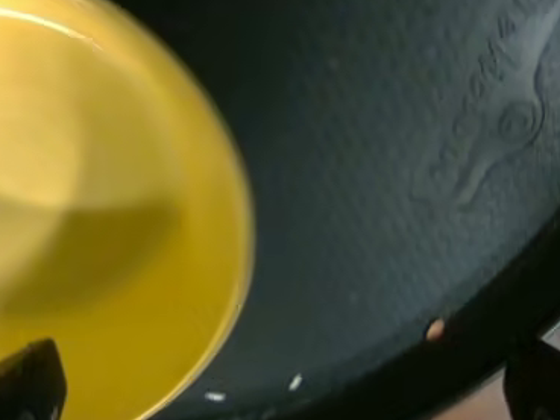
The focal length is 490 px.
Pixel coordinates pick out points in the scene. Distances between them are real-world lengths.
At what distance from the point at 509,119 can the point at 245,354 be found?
0.13m

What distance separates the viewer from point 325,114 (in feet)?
0.49

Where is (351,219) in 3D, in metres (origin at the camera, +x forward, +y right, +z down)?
(0.169, 0.024, 0.003)

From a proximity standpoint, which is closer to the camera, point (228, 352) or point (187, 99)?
point (187, 99)

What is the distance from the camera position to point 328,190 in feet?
0.53

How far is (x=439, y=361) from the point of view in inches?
7.88

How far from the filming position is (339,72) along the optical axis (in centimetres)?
14.6

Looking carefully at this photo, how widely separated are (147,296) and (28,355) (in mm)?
68

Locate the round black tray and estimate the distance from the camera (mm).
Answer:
[486, 97], 158 mm

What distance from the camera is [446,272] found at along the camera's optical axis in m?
0.19

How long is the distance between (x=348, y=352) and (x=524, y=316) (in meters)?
0.07

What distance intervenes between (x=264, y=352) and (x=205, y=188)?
0.250 ft

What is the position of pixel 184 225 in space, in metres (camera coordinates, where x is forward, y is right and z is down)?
(0.150, -0.029, 0.004)

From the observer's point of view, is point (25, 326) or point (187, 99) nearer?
point (187, 99)

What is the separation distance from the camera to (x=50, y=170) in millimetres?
140

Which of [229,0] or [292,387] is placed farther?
[292,387]

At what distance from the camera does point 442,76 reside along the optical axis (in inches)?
5.99

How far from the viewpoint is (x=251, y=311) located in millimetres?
178
